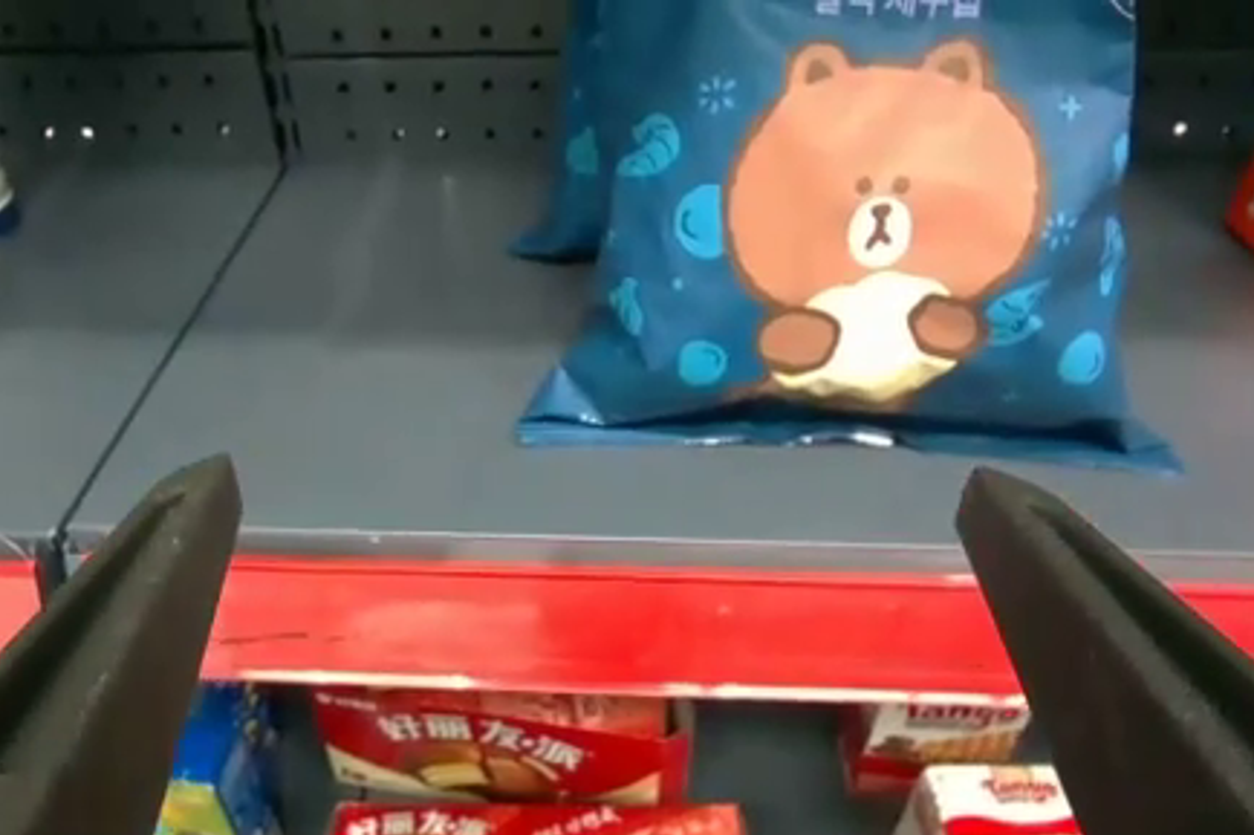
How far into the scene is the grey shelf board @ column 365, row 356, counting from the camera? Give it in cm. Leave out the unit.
36.7
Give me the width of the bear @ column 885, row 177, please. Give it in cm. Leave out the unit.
8.3
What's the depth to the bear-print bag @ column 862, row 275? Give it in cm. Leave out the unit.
26.4
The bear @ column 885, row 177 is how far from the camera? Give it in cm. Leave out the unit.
25.6
